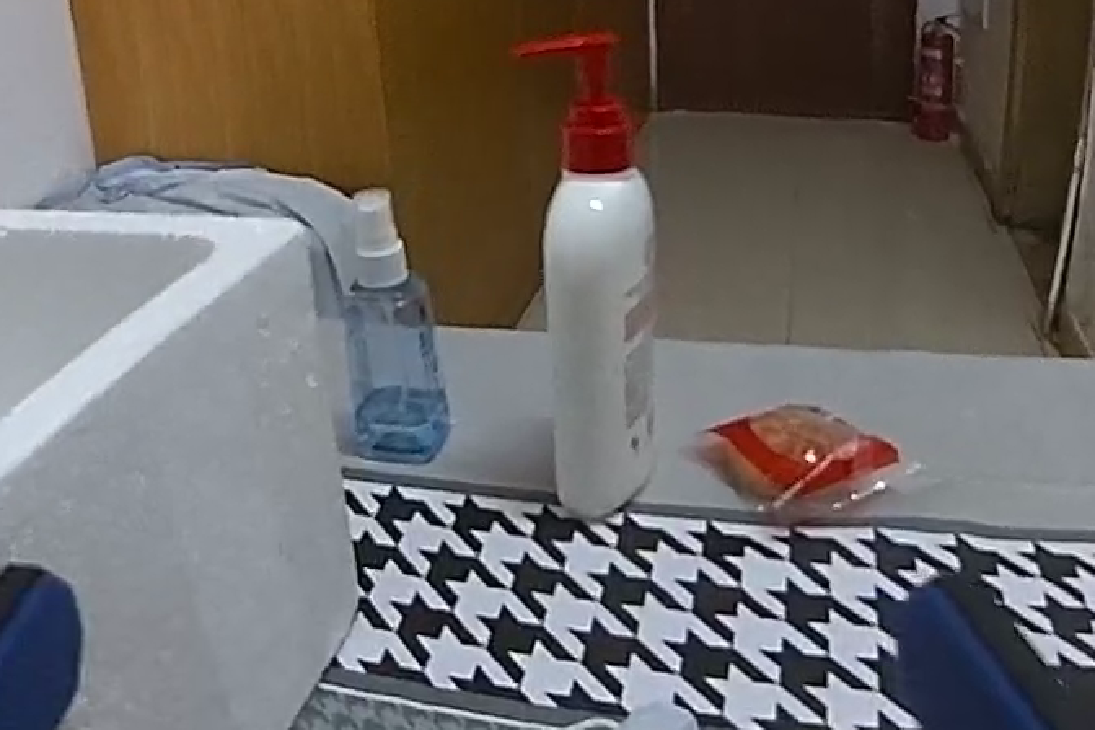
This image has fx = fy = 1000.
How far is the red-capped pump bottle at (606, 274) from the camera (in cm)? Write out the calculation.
Actual size ≈ 4.3 cm
Edge pixels: (545, 280), (652, 270)
Apparent size = √((652 - 545)² + (280 - 270)²) = 107 px
Distance = focal length × actual size / apparent size = 1000 × 4.3 / 107 = 40.2 cm
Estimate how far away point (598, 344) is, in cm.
39.3
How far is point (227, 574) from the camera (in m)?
0.28
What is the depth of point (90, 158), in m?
1.72
